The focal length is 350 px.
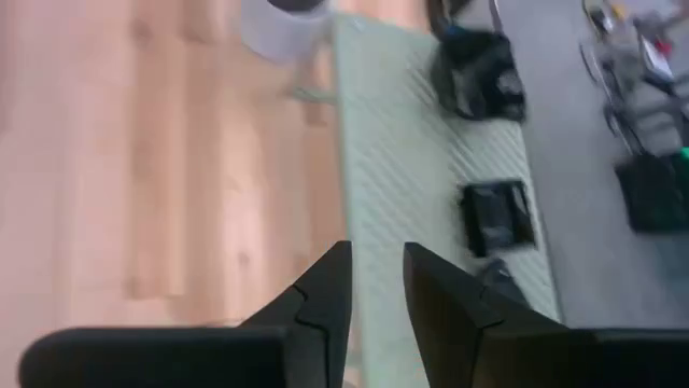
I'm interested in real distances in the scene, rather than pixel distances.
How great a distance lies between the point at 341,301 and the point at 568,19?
295.7 centimetres

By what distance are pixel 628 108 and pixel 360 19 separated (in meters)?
2.83

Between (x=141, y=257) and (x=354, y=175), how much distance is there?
0.676ft

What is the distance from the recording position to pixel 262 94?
0.39m

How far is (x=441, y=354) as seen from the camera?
0.08 metres

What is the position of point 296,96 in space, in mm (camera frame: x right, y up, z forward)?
(-58, 120, 412)

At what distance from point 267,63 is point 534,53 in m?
2.17

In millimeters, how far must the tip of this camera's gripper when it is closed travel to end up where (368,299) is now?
153

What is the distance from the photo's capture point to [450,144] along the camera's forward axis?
0.32 metres

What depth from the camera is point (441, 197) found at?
302 millimetres

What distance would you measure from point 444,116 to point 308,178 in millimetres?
162

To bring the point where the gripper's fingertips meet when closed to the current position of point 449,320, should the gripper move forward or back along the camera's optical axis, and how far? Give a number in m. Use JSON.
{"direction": "back", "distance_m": 0.038}

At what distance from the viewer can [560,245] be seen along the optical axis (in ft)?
5.85

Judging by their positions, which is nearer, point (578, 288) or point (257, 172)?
point (257, 172)

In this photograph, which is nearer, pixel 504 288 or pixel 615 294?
pixel 504 288

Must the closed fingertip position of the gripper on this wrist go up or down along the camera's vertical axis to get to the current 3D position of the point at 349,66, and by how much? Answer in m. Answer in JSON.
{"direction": "up", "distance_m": 0.127}

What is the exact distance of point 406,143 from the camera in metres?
0.30

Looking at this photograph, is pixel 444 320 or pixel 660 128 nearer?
pixel 444 320

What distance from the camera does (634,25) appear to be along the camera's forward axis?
251.6cm

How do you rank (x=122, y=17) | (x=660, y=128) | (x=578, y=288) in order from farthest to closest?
(x=660, y=128), (x=578, y=288), (x=122, y=17)

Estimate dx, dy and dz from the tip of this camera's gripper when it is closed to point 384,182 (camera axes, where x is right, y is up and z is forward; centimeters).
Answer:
(2.1, 3.1, 17.0)

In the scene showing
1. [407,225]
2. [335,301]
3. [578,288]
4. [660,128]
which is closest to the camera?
[335,301]

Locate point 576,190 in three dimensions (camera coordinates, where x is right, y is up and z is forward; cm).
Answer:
(129.9, 4.5, 195.2)

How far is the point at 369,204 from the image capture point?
0.882 ft

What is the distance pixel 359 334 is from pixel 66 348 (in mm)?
231

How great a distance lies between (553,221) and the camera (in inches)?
70.97

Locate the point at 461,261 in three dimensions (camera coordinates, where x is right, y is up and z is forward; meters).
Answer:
(0.098, -0.053, 0.296)
